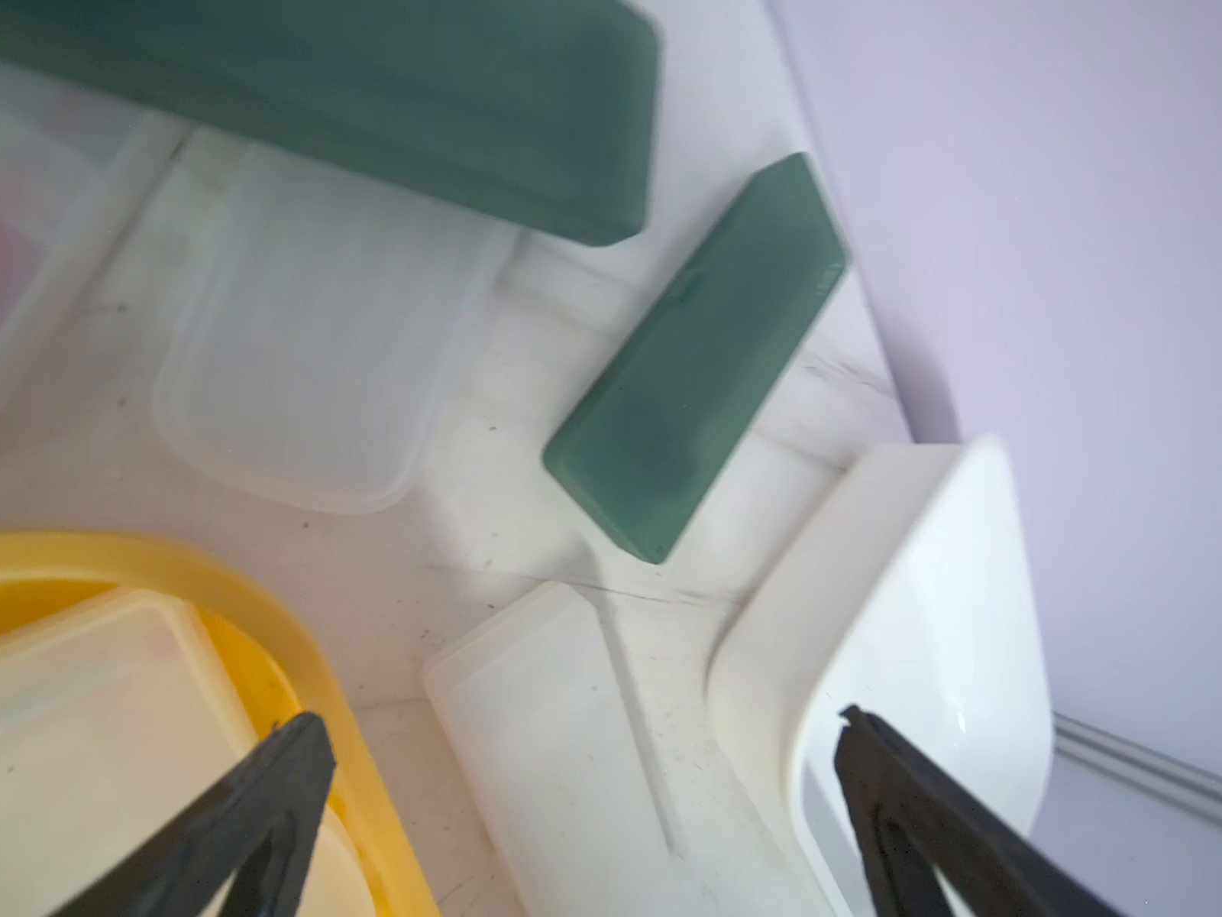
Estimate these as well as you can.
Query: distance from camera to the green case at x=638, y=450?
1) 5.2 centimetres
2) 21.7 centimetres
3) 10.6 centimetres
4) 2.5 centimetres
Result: 2
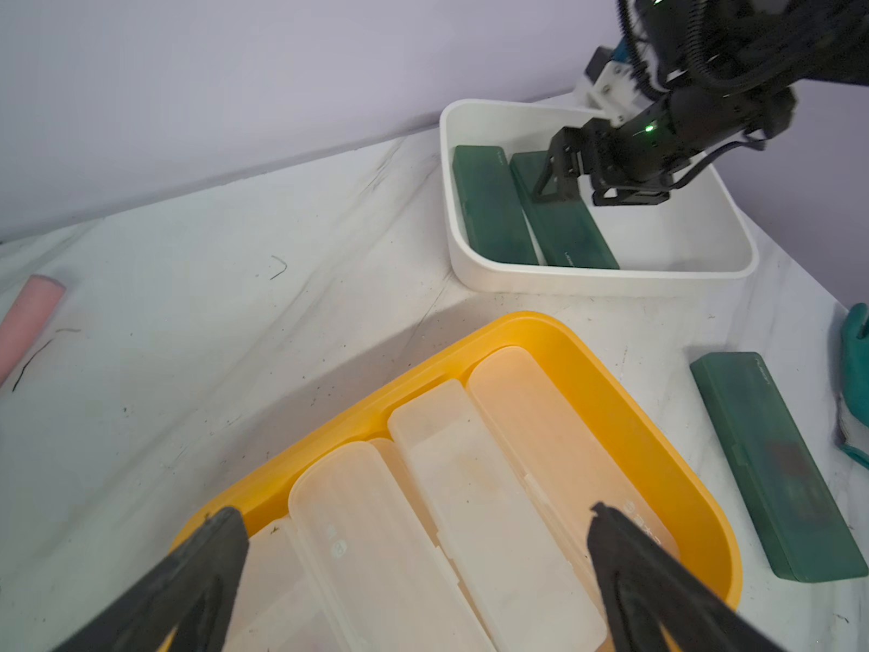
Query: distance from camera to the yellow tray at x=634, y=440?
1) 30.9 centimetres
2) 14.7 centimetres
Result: 1
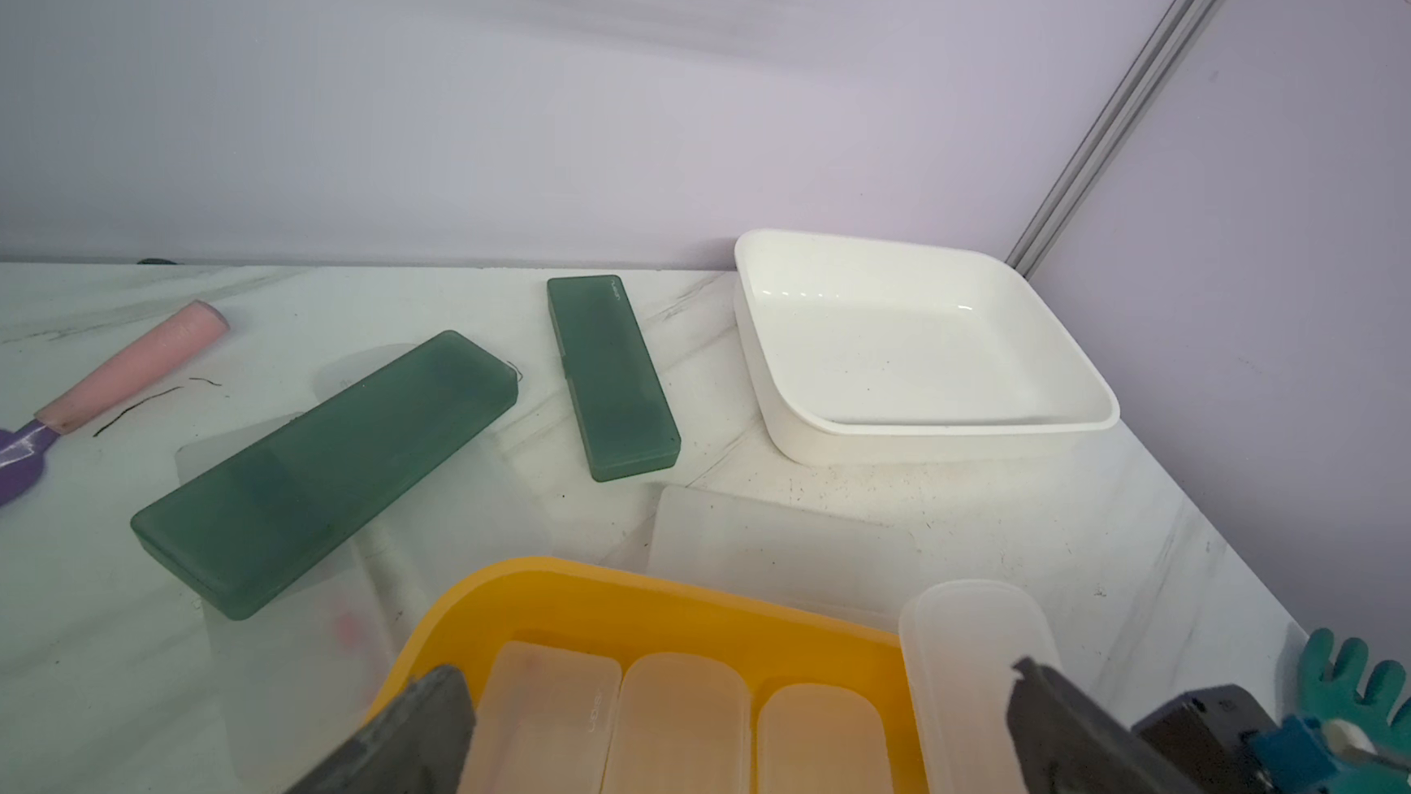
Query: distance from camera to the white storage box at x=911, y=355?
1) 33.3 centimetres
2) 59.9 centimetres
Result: 2
